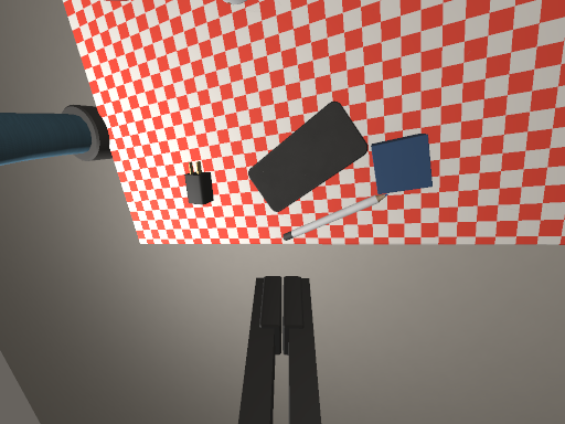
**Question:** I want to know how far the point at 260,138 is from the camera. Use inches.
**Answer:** Around 12.9 inches.

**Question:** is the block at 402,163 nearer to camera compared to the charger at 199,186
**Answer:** Yep.

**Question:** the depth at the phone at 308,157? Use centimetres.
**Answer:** Around 30.7 centimetres.

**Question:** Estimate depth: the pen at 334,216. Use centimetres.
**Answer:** Around 31.6 centimetres.

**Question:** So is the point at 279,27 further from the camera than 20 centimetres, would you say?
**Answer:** Yep.

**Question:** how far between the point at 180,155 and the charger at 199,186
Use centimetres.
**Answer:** Around 6.9 centimetres.

